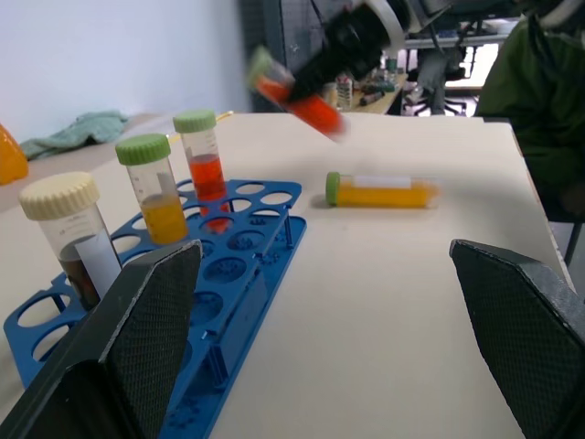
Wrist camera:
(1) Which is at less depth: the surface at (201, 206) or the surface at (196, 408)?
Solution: the surface at (196, 408)
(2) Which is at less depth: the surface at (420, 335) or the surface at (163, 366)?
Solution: the surface at (163, 366)
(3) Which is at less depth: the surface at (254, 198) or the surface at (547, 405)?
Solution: the surface at (547, 405)
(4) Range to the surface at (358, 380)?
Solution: ~7.9 inches
